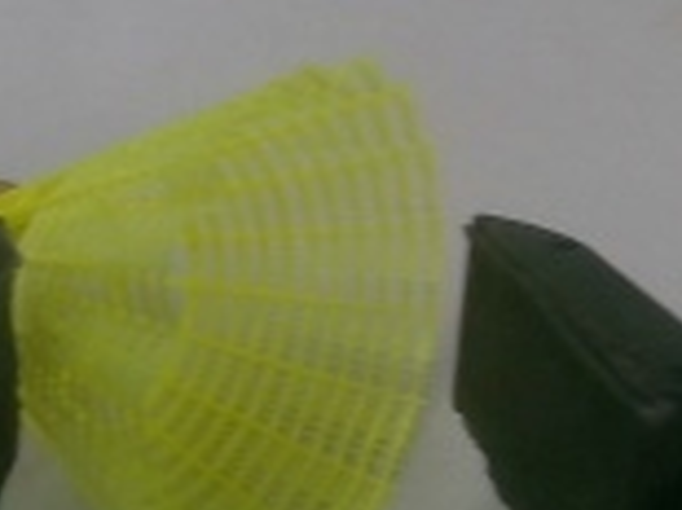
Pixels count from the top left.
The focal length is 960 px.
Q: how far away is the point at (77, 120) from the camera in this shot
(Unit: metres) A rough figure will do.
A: The point at (77, 120) sits about 0.18 m away.
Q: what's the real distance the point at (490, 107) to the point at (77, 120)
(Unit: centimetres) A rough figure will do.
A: Roughly 8 cm.
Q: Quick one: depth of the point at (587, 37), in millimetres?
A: It's roughly 202 mm from the lens.
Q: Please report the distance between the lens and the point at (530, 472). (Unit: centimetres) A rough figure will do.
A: Roughly 9 cm from the viewpoint.
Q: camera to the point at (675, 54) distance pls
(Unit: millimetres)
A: Close to 199 mm.
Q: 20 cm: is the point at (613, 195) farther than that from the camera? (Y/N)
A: N
